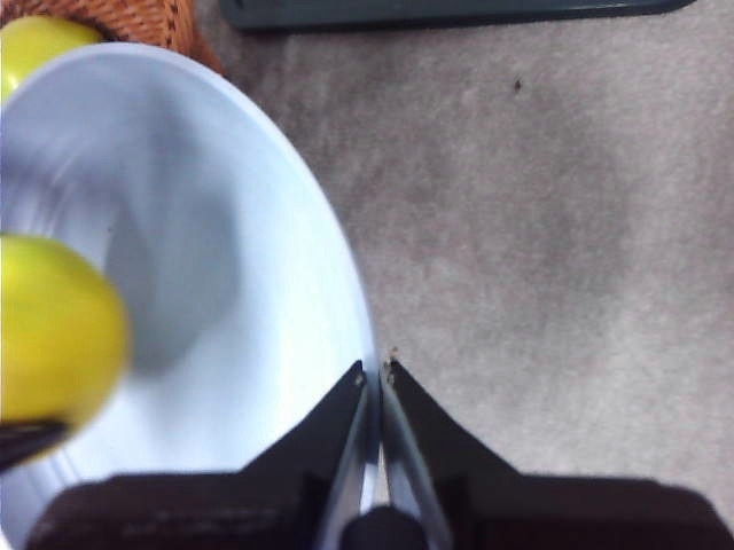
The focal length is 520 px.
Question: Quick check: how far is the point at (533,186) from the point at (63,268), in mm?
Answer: About 188 mm.

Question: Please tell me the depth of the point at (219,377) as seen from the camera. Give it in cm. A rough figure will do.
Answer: About 18 cm.

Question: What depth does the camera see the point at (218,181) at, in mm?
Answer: About 168 mm.

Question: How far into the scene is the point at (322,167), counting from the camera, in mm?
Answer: About 288 mm.

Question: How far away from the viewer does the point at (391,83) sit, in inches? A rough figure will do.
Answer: About 11 in.

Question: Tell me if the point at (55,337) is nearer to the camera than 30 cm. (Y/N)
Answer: Y.

